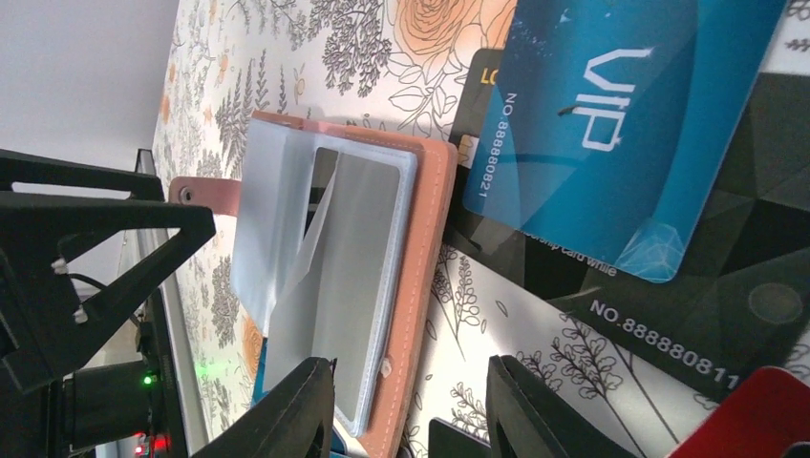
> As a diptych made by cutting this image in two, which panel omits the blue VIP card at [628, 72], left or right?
Left.
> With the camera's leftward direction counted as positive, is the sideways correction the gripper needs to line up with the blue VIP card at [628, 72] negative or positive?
Negative.
